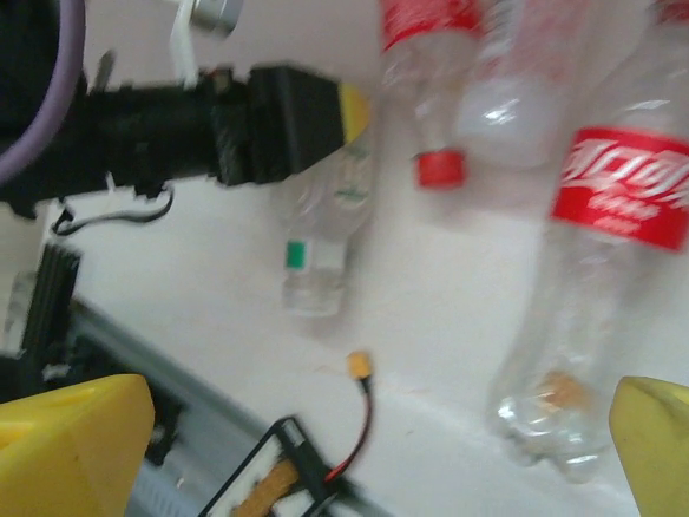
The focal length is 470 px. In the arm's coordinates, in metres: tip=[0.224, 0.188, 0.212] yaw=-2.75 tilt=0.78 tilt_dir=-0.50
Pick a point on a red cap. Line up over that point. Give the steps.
Red cap: pixel (441, 171)
Going straight down, the gripper lands at: (564, 328)
Error right in the image ≈ -0.055 m
Error up in the image ≈ 0.088 m
Image right, in the arm's axes = (cos(yaw), sin(yaw)) = (cos(-2.75), sin(-2.75)) = (-0.924, -0.382)
Image up, in the arm's axes = (-sin(yaw), cos(yaw)) = (0.382, -0.924)
Move = error right · image right + error up · image up = -0.055 · (-0.924, -0.382) + 0.088 · (0.382, -0.924) = (0.084, -0.060) m
New position = tip + move = (0.224, 0.188) + (0.084, -0.060) = (0.308, 0.128) m
Length of the move = √(0.084² + (-0.060)²) = 0.103 m
Lined up already (within 0.02 m)? 0.103 ≥ 0.02, so no
